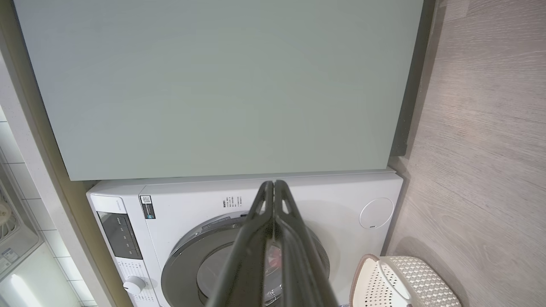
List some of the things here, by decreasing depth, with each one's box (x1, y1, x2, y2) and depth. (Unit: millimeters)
1. white washing machine: [87, 170, 403, 307]; 567 mm
2. white laundry basket: [349, 254, 461, 307]; 503 mm
3. grey cabinet: [15, 0, 423, 180]; 426 mm

